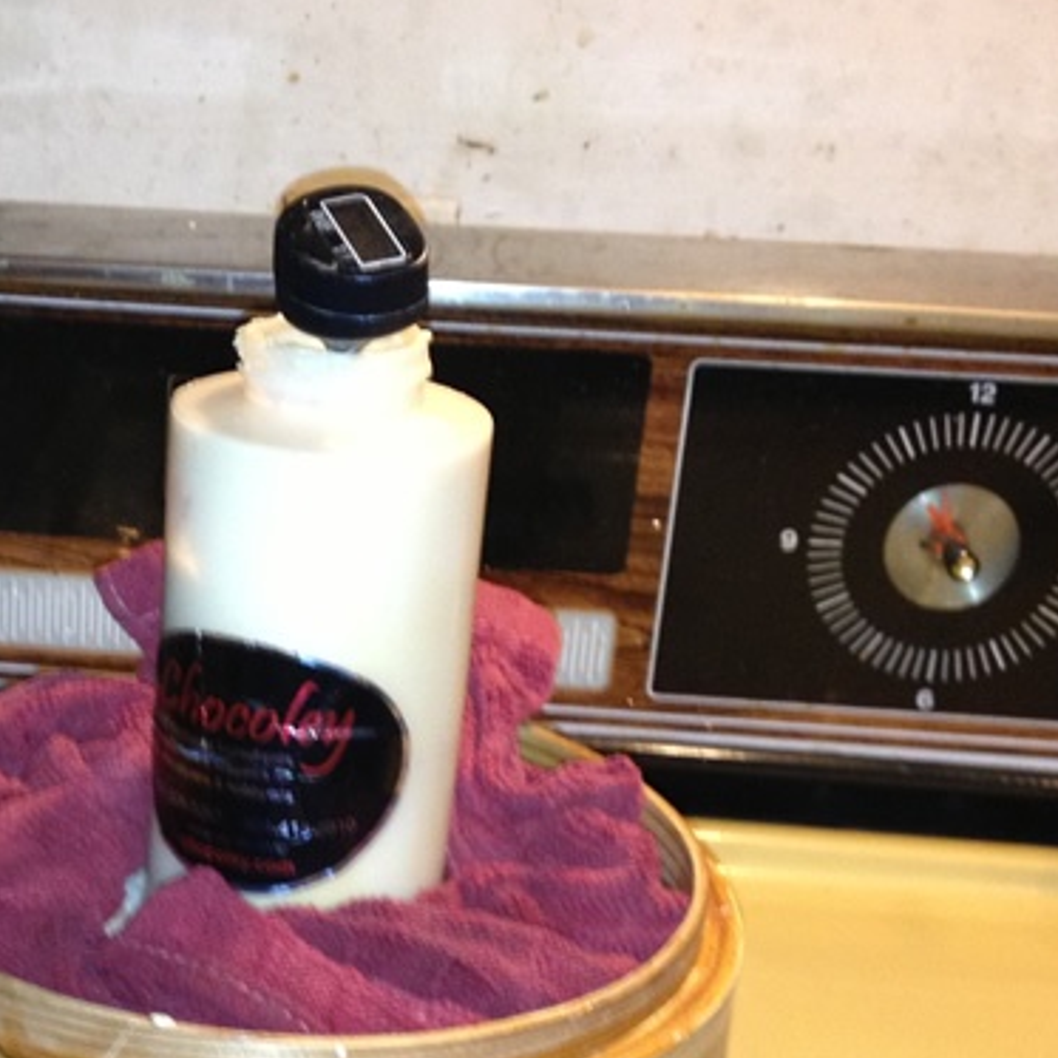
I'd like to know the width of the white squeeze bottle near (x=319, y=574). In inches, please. Around 2.8 in across.
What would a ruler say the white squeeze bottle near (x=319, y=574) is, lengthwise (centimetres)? Maybe 16.7 cm.
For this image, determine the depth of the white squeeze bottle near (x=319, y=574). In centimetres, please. Looks like 84.8 cm.
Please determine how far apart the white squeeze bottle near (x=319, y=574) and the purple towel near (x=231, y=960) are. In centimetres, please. I get 9.1 cm.
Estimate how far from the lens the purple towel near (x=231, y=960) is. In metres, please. Roughly 0.853 m.
